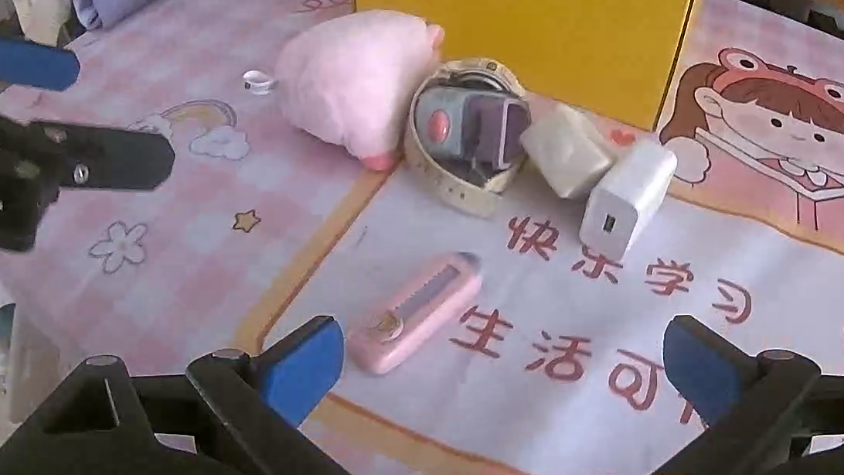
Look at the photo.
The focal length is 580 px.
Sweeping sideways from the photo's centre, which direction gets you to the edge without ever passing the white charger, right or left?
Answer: Left
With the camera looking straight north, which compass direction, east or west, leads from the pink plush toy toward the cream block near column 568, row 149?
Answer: East
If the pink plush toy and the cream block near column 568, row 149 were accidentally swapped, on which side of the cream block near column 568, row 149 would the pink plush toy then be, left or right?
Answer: Right
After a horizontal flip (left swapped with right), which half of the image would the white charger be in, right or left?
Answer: Left
